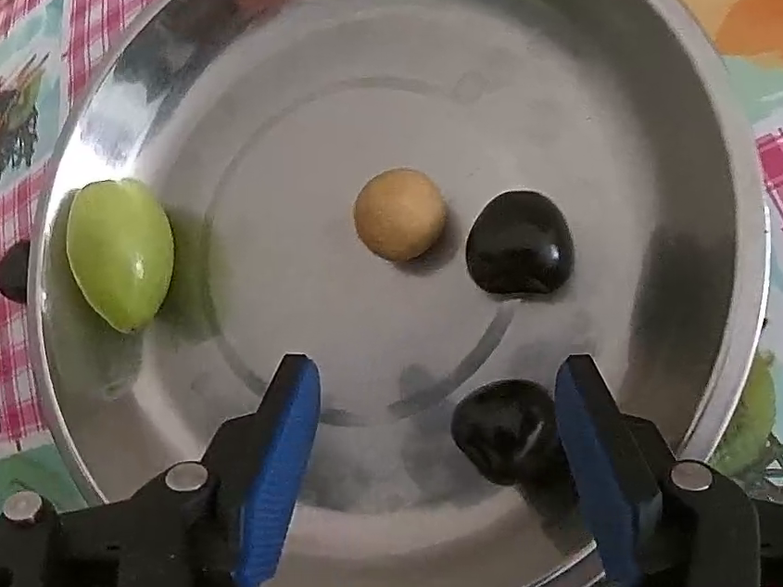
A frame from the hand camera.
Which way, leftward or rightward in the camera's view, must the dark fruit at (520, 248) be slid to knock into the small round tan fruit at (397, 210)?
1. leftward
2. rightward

1. leftward

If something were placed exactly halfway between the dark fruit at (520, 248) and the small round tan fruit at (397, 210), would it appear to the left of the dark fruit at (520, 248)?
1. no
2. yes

2. yes

